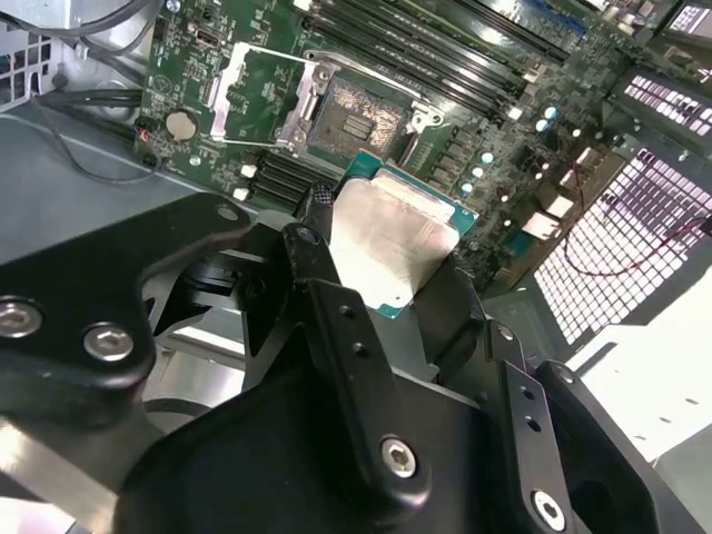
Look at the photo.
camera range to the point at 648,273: 24 centimeters.
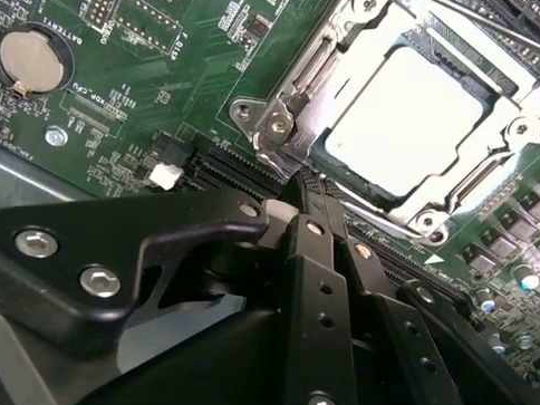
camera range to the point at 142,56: 15 centimeters.
